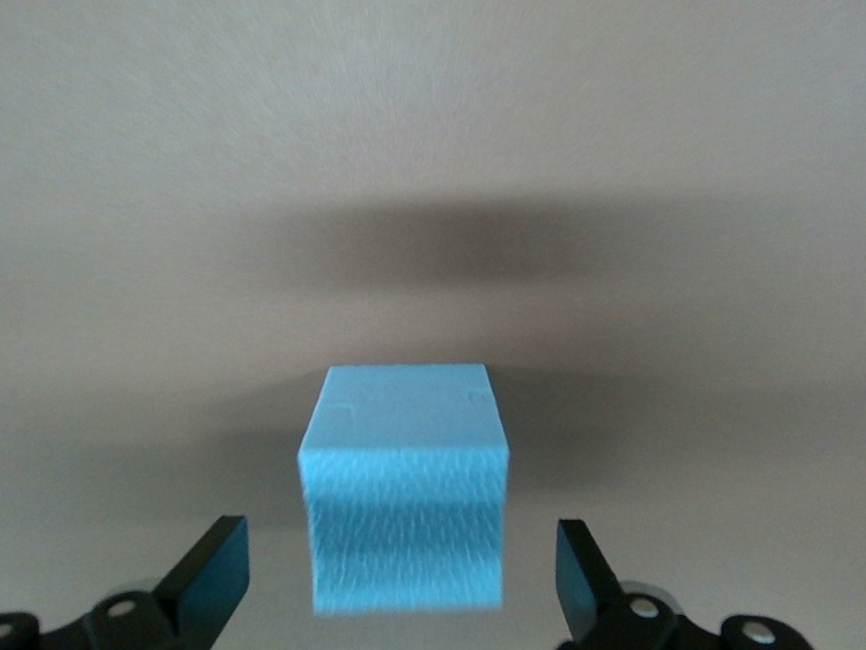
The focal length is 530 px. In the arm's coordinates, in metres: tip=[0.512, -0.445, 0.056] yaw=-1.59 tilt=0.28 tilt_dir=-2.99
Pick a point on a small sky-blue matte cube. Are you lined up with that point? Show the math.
Small sky-blue matte cube: at (405, 489)
Where the gripper would land: (404, 529)
Error right in the image ≈ 0.001 m
Error up in the image ≈ 0.025 m
Image right, in the arm's axes = (cos(yaw), sin(yaw)) = (cos(-1.59), sin(-1.59)) = (-0.019, -1.000)
Image up, in the arm's axes = (-sin(yaw), cos(yaw)) = (1.000, -0.019)
Move = error right · image right + error up · image up = 0.001 · (-0.019, -1.000) + 0.025 · (1.000, -0.019) = (0.025, -0.001) m
Target = tip + move = (0.512, -0.445) + (0.025, -0.001) = (0.537, -0.446) m
Length of the move = √(0.025² + (-0.001)²) = 0.025 m
Lined up (within 0.02 m)? 0.025 ≥ 0.02, so no
